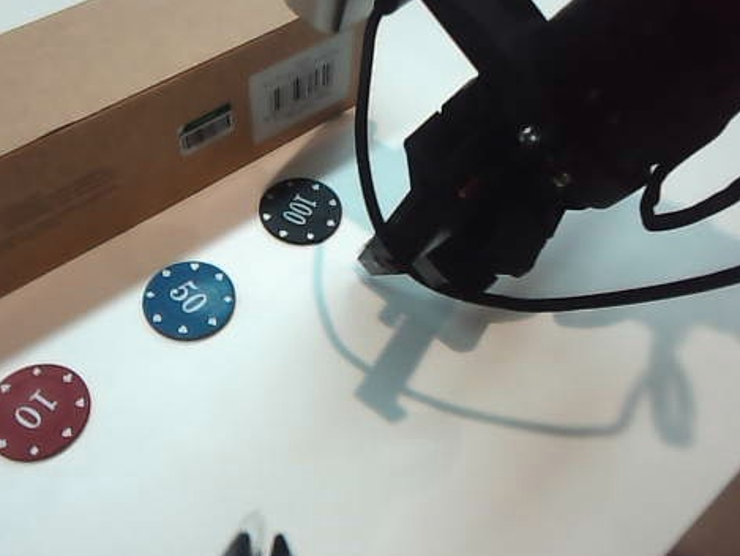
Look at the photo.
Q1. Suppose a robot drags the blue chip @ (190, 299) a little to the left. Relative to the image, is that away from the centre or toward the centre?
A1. away from the centre

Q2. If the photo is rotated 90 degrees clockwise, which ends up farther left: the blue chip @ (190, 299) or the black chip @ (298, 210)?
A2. the blue chip

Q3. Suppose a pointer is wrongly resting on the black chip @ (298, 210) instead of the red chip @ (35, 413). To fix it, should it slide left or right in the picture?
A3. left

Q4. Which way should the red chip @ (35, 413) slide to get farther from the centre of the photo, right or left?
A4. left

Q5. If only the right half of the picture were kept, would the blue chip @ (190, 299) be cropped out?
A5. yes

